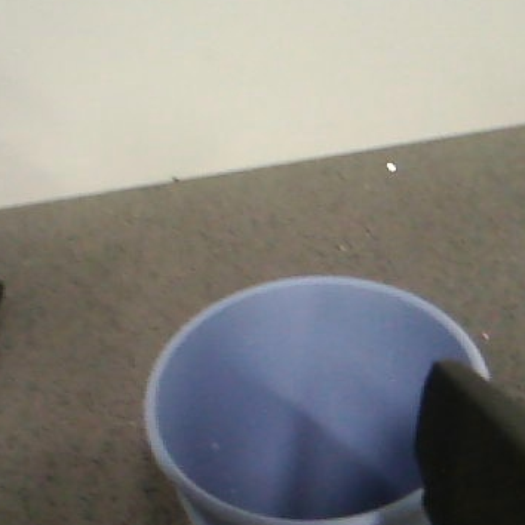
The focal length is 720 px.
Work out how far the pale-blue cup near (315, 395) is from the camera's viewpoint. (Unit: meters) Number only. Answer: 0.222
Does reaching the pale-blue cup near (315, 395) mean moving the hand left or right? Answer: right
